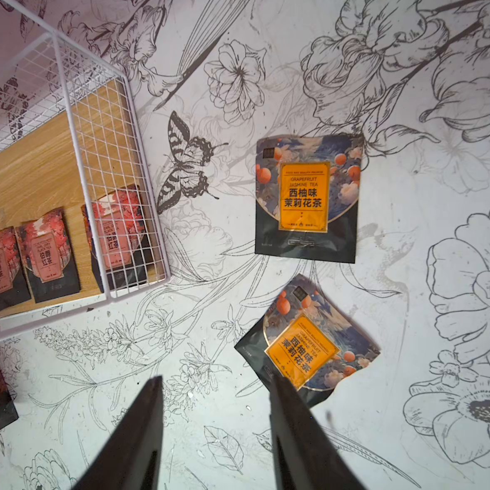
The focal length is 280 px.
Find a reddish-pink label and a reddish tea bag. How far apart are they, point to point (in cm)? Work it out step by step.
Reddish-pink label: pixel (44, 244), depth ≈ 32.4 cm
Reddish tea bag: pixel (52, 274), depth ≈ 32.3 cm
Offset in the image plane ≈ 3.3 cm
Depth offset = 32.4 - 32.3 = 0.1 cm
Total distance = √(offset in the image plane² + depth offset²) = √(3.3² + 0.1²) = 3.3 cm
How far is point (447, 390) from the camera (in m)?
0.19
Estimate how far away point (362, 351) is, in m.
0.21
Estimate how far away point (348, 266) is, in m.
0.21
